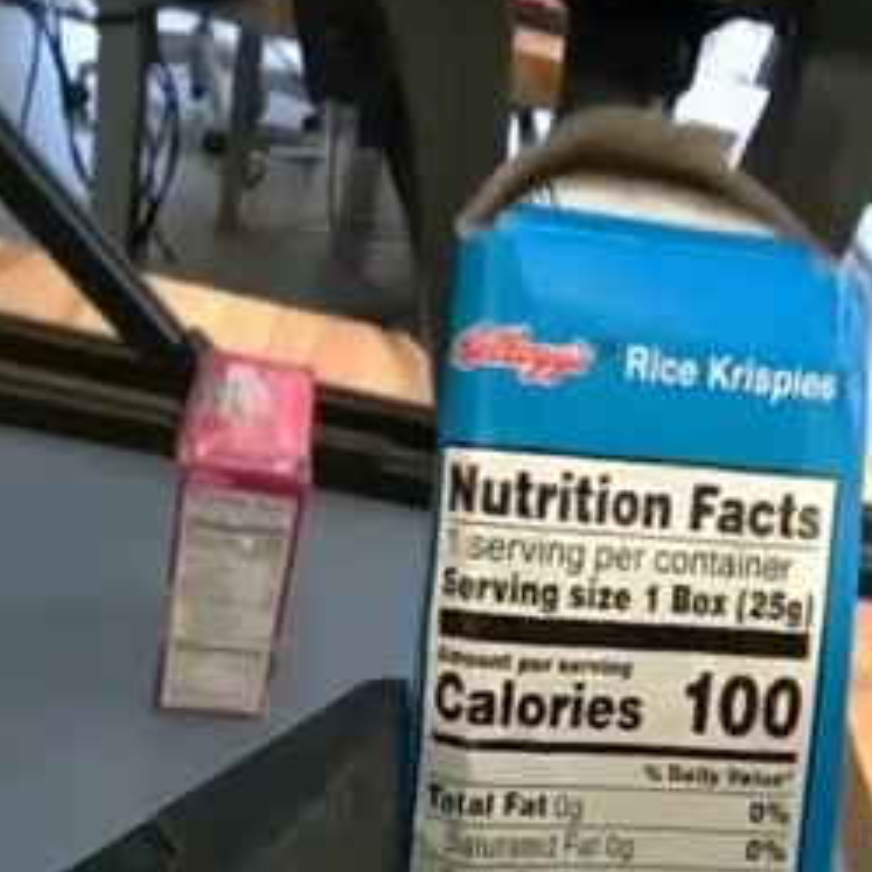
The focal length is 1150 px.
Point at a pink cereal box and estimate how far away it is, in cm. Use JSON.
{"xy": [243, 443], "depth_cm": 37.9}
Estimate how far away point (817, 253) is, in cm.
10.4
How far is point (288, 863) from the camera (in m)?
0.072
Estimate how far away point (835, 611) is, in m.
0.100
